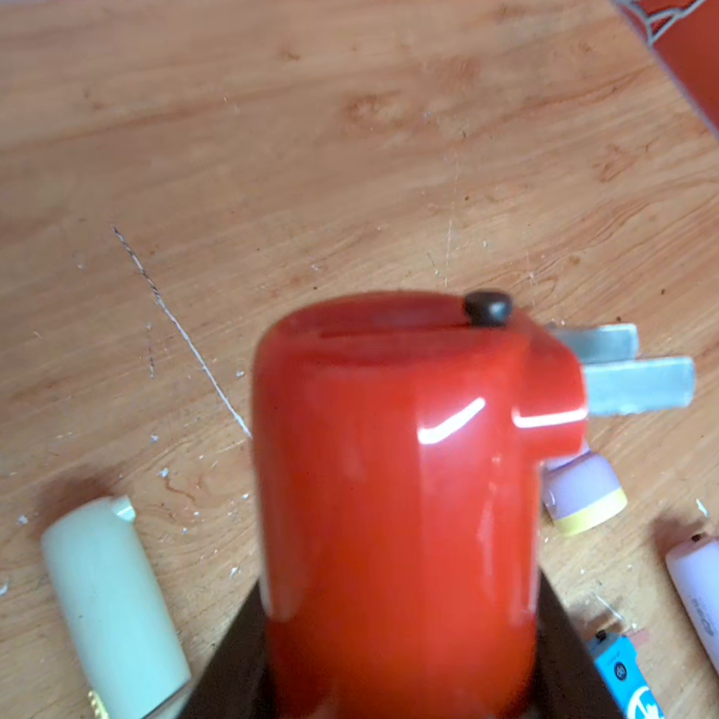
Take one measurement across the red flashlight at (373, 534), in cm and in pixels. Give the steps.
Physical size ≈ 3.3 cm
Endpoints: (261, 534), (537, 534)
Size in the image = 537 - 261 = 276 px
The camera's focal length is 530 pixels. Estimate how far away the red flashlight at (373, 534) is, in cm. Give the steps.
Distance from the camera = focal length · physical size / size in the image = 530 · 3.3 / 276 = 6.3 cm
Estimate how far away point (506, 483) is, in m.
0.061
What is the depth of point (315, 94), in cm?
42.9
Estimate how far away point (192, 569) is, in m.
0.275
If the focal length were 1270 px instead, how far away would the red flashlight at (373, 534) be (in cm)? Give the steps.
Distance from the camera = focal length · physical size / size in the image = 1270 · 3.3 / 276 = 15.2 cm
